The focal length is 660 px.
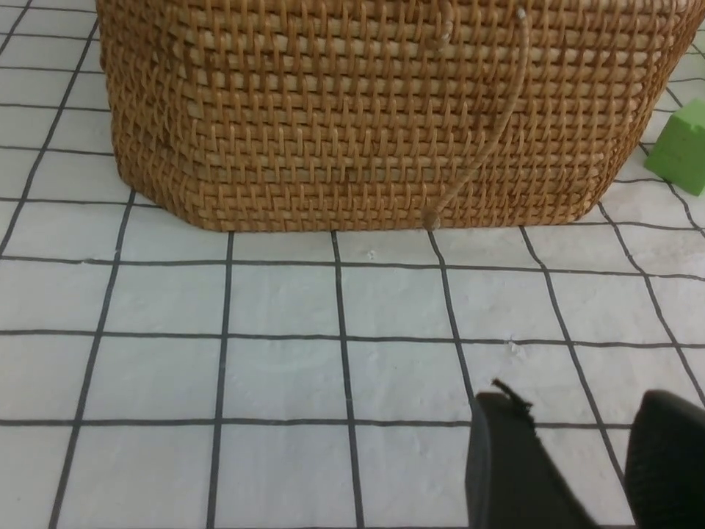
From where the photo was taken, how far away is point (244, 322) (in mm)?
261

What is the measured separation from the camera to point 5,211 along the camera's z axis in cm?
29.2

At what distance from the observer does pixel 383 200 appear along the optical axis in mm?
299

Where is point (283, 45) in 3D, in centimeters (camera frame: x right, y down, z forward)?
(-2.5, -7.9, 24.0)

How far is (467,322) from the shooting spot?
0.276 metres

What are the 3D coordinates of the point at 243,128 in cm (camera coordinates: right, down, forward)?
(-4.3, -5.4, 26.1)

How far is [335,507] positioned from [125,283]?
12.6cm

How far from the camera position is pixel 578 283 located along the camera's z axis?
30.1cm

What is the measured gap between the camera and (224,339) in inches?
9.98

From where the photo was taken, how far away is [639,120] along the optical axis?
0.301 metres

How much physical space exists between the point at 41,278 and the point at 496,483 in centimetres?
23.2

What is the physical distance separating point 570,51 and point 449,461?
6.43 inches

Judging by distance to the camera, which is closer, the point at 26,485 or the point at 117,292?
the point at 26,485

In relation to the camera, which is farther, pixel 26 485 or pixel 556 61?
pixel 556 61

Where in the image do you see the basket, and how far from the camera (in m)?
(359, 109), 0.264 m

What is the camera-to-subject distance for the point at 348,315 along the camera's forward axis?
0.887 ft

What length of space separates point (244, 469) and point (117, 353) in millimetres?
68

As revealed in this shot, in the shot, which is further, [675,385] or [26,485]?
[675,385]
